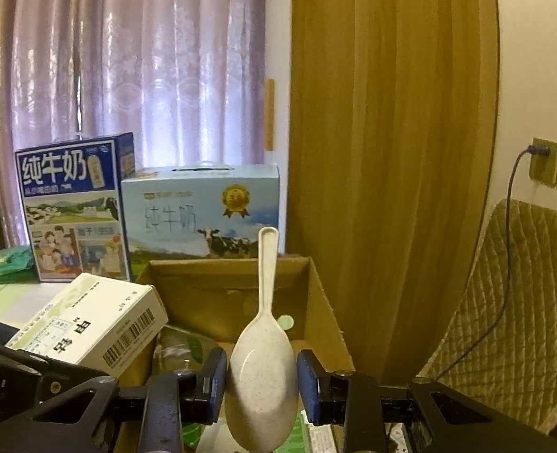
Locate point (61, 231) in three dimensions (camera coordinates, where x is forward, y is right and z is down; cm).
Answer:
(58.5, -40.9, -0.1)

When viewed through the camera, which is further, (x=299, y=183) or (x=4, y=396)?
(x=299, y=183)

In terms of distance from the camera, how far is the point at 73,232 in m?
0.588

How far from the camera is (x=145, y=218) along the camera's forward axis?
0.588m

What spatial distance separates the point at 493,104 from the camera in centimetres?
70.5

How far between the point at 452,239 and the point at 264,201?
512 millimetres

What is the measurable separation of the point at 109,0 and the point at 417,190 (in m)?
1.478

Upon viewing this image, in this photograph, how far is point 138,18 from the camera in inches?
50.68

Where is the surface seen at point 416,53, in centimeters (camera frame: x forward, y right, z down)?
(66.1, 29.6, -37.9)

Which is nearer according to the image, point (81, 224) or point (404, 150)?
point (81, 224)

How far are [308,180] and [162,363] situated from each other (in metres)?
0.479

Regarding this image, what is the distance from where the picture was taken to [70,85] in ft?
4.293

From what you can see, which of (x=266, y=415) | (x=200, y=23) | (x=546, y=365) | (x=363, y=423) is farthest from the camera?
(x=200, y=23)

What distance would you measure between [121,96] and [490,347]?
62.72 inches

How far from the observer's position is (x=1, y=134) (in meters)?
1.293

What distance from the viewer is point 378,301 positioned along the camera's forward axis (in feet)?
2.782

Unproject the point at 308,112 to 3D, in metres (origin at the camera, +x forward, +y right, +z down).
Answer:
(0.689, 0.060, -0.230)

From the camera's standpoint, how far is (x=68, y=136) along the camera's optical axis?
1.377 metres

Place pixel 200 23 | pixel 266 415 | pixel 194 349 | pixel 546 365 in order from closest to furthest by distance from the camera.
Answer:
1. pixel 266 415
2. pixel 194 349
3. pixel 546 365
4. pixel 200 23

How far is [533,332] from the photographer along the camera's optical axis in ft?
1.671

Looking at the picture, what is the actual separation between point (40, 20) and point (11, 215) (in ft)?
3.198

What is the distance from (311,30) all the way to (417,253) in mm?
555

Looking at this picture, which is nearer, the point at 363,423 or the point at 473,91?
the point at 363,423
